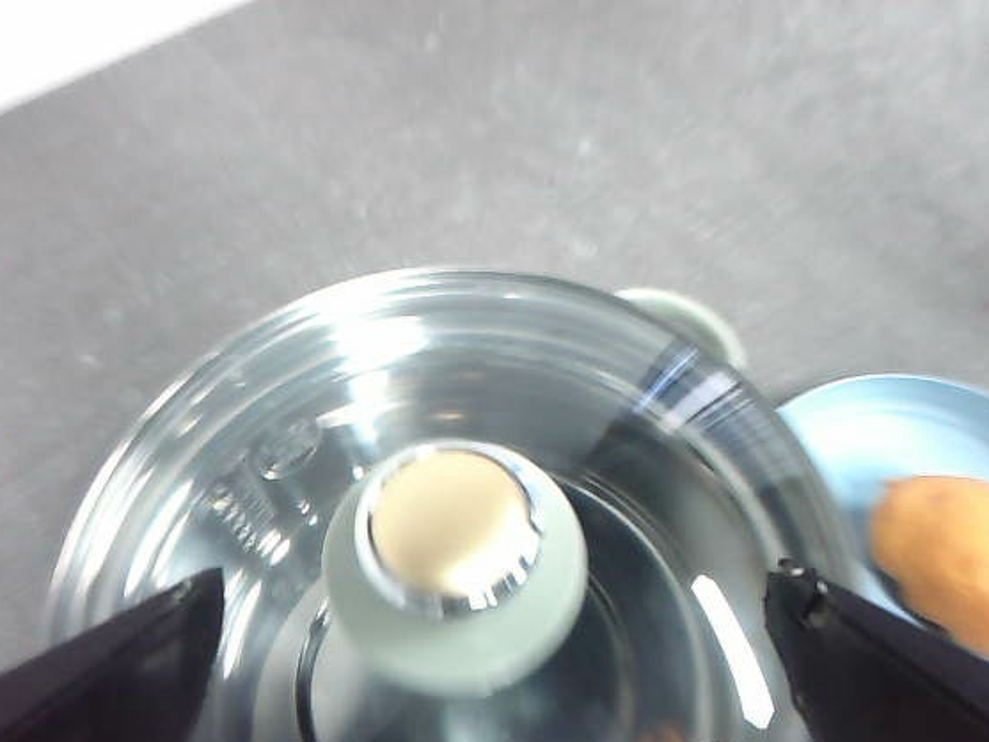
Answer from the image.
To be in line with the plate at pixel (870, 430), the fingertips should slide 19.6 cm right.
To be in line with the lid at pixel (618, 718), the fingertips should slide 4.5 cm right.
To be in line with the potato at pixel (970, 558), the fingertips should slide 19.9 cm right.
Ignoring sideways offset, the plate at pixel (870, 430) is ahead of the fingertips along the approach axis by 28.6 cm.
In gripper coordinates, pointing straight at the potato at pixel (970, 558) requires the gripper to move down.
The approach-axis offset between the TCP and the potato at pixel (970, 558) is 18.7 cm.
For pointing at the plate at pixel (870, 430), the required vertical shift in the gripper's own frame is down.
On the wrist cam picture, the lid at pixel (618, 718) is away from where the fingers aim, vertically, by 13.6 cm down.
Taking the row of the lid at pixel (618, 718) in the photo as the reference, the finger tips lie above it.
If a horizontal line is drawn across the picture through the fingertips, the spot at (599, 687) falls below it.
